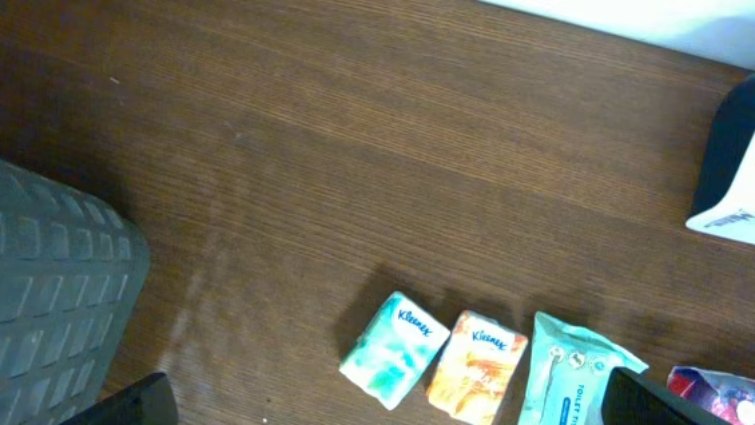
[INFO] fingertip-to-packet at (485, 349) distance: 247 mm
